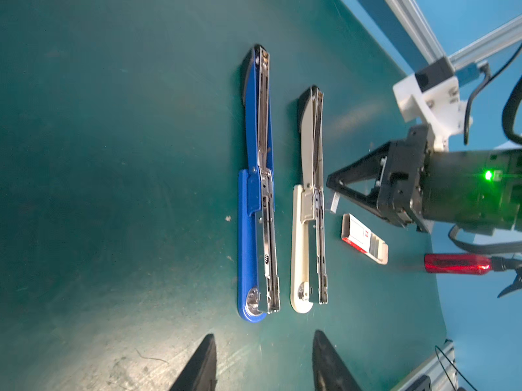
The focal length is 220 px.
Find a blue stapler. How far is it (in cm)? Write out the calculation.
Position in the image: (258, 280)
Edges: (239, 184), (273, 183)
Size in the image = sqrt((273 - 239)^2 + (184 - 183)^2) = 34 px
Actual size: about 3.6 cm
Depth = focal length * actual size / size in the image = 220 * 3.6 / 34 = 23.3 cm
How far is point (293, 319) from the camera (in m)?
0.26
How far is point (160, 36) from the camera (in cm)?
20.6
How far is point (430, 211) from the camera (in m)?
0.17
